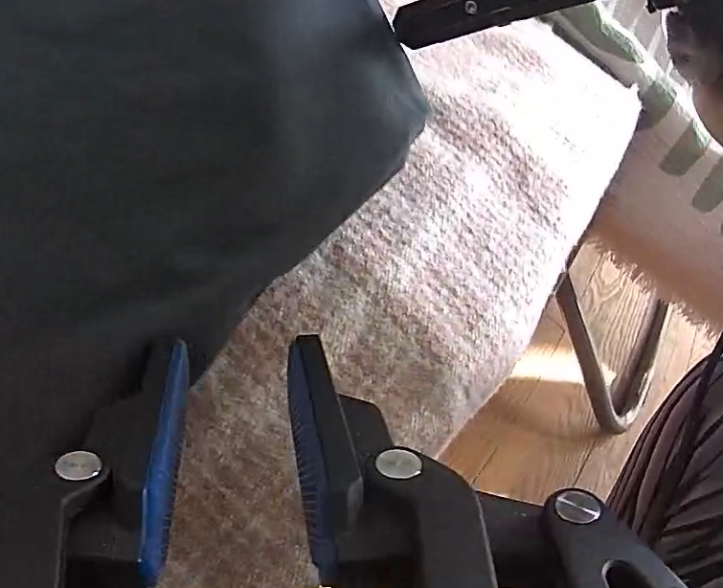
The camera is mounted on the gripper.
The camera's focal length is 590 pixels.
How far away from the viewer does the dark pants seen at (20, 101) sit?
Approximately 141 mm.

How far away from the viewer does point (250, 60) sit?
Approximately 166 mm.

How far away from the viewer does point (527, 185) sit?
Approximately 262 mm.

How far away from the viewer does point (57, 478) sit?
Approximately 71 mm.

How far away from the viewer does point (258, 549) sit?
Approximately 139 mm.

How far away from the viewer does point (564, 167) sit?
Approximately 284 mm.

